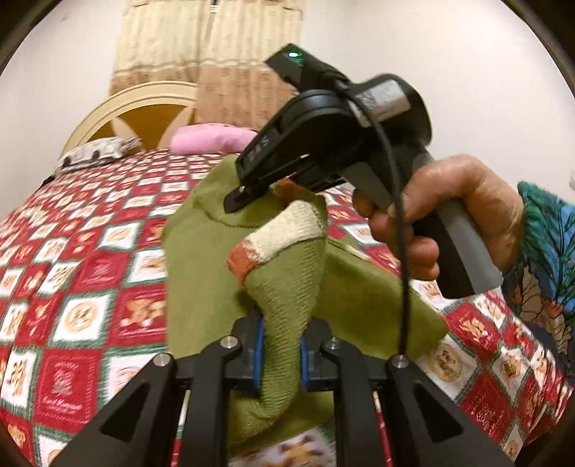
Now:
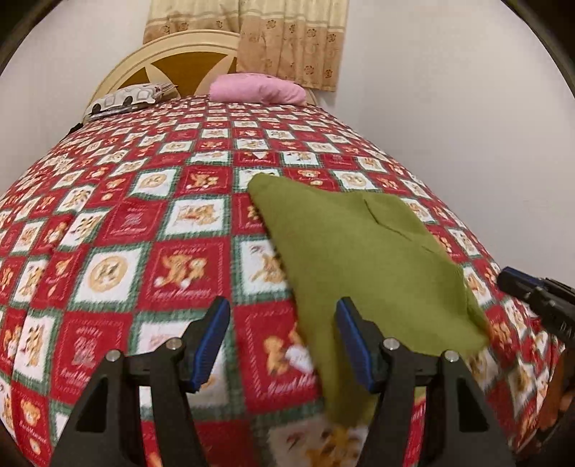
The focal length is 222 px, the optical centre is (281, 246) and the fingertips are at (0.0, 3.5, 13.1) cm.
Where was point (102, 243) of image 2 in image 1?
[75, 290]
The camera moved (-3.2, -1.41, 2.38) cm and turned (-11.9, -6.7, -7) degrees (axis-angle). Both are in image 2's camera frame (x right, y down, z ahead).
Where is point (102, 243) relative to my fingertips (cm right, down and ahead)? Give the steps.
Match in image 1: (75, 290)
Lens distortion: too large to triangulate
Depth ≈ 21.5 cm
Right of the camera ≈ -22.8 cm
Down from the camera ≈ -0.4 cm
From the fingertips = (right, down, depth) - fingertips = (-22.8, -0.4, 21.5) - (0.0, 3.5, 13.1) = (-22.8, -3.9, 8.4) cm
If I closed now, would that point be between the fingertips? no
